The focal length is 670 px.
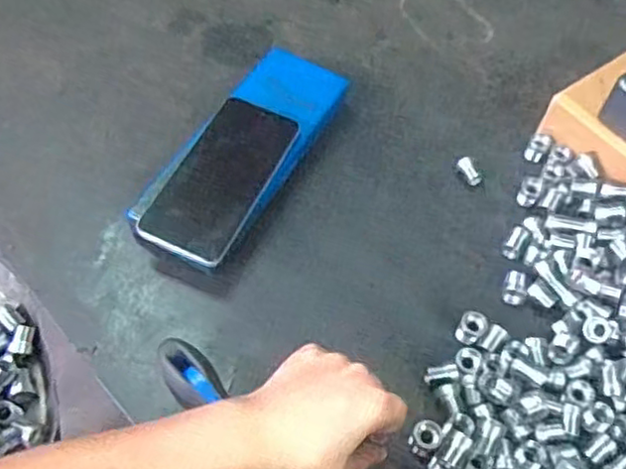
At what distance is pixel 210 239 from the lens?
1.768 feet

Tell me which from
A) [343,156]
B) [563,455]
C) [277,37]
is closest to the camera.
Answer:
[563,455]

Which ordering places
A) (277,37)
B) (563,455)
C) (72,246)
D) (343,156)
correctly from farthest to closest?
1. (277,37)
2. (343,156)
3. (72,246)
4. (563,455)

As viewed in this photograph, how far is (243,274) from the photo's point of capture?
21.94 inches

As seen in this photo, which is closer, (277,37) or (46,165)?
(46,165)

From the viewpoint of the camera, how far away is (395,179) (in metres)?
0.639

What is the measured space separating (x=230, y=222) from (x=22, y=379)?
20.9 centimetres

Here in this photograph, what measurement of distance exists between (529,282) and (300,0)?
0.421m

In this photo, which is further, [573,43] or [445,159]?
[573,43]

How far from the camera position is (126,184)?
1.974 ft

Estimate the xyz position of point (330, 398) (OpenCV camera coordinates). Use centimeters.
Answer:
(1.1, 9.9, 40.7)

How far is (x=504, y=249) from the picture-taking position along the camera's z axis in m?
0.601

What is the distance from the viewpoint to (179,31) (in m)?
0.720

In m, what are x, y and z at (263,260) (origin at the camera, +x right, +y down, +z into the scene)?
(-0.042, 0.022, 0.566)

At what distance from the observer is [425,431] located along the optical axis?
0.484 metres

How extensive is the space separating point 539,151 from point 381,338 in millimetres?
263

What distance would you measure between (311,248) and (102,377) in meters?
0.199

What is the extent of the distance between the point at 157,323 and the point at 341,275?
0.157 meters

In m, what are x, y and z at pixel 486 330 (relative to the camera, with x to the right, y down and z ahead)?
(0.138, 0.077, 0.537)

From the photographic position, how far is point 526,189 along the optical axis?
0.631 m

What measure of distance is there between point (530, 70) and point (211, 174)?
0.386 metres

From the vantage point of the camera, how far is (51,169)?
0.605m

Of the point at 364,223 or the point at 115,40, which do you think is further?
the point at 115,40
